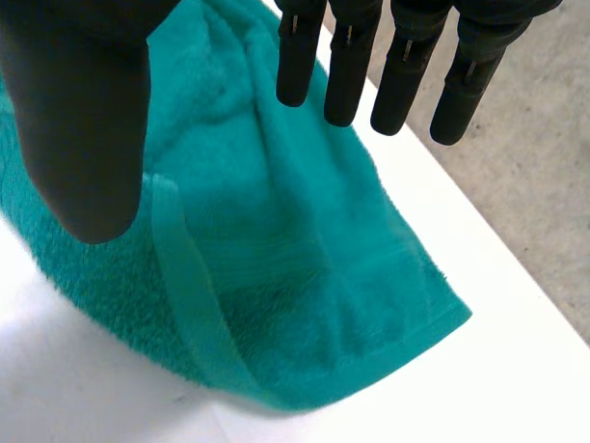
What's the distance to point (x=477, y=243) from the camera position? Depth: 0.520 m.
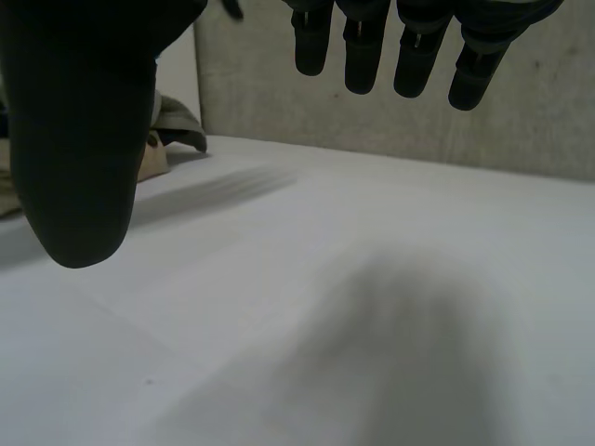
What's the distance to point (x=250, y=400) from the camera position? Depth: 0.163 m.
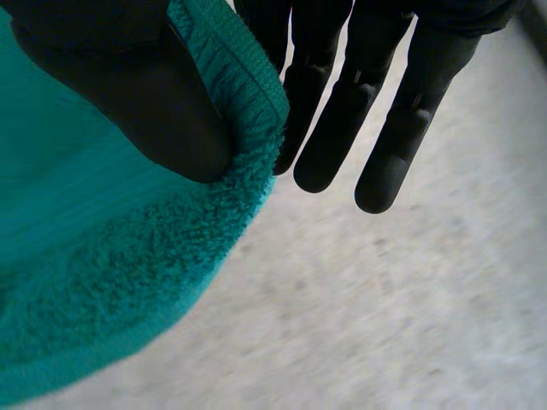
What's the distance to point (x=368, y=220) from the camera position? Depth: 0.542 m.
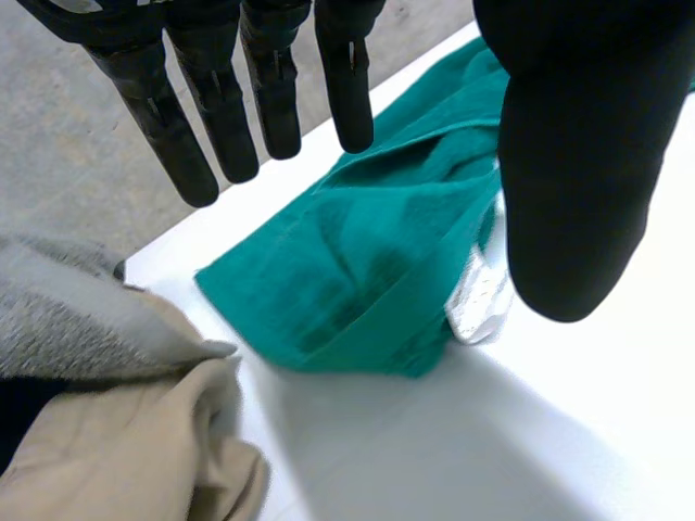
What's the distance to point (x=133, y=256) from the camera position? Depth: 0.617 m.
